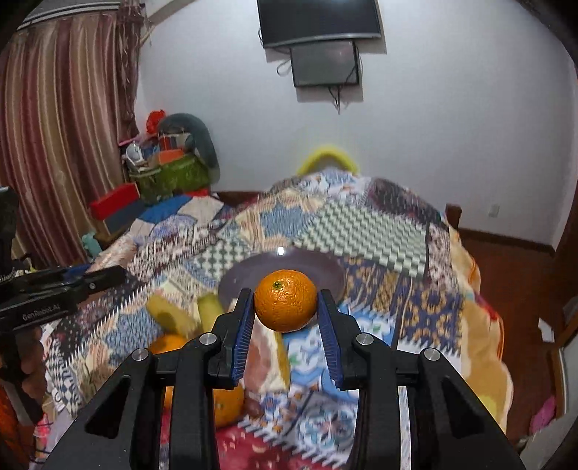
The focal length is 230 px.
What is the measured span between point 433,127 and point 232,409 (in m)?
1.509

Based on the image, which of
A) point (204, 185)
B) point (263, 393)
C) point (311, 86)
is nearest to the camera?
point (263, 393)

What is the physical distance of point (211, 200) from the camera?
1.064 meters

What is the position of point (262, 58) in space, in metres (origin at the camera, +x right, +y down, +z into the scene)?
(-0.165, -1.164, 1.158)

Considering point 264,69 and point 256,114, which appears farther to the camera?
point 256,114

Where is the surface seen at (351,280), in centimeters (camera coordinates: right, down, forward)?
(9.8, 7.2, 34.5)

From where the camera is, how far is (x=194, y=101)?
1.465m

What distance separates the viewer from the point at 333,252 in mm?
422

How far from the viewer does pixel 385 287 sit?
312 millimetres

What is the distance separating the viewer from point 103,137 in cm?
122.9

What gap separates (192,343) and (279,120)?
60.28 inches

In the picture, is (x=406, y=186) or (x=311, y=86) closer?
(x=311, y=86)

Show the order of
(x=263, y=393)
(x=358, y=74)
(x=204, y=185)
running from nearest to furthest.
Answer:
(x=263, y=393) → (x=358, y=74) → (x=204, y=185)

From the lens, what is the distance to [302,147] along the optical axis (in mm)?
1431

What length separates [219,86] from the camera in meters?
1.349

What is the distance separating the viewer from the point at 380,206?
547 millimetres

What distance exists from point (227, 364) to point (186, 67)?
202.4 centimetres

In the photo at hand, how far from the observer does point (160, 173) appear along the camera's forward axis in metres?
1.379

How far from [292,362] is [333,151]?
53.24 inches

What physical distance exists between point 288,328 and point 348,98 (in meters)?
1.408

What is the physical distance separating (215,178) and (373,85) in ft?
4.552

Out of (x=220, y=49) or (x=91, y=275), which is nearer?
(x=91, y=275)

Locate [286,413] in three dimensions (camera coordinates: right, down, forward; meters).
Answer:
(-0.001, 0.174, 0.173)
